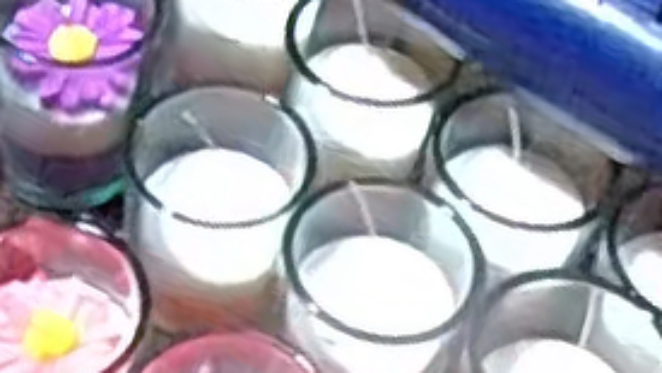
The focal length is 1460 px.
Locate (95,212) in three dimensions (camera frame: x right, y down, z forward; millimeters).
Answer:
(-103, 12, 635)

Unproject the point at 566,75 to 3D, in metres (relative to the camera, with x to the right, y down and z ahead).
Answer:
(0.086, -0.040, 0.533)

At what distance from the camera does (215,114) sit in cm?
55.6

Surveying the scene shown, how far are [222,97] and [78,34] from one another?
7.7 centimetres

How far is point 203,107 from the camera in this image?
0.56m

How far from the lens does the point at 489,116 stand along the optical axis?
0.60 metres

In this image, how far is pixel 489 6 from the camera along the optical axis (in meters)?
0.55

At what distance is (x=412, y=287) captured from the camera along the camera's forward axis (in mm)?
553

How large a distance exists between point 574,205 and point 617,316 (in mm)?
65

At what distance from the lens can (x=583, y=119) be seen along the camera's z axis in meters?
0.54

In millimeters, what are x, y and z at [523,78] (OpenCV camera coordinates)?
(71, -40, 544)

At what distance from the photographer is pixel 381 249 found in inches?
21.89

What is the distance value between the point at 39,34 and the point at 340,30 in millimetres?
126

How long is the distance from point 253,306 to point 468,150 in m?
0.12

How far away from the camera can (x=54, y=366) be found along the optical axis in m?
0.50

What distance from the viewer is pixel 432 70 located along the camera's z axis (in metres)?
0.61
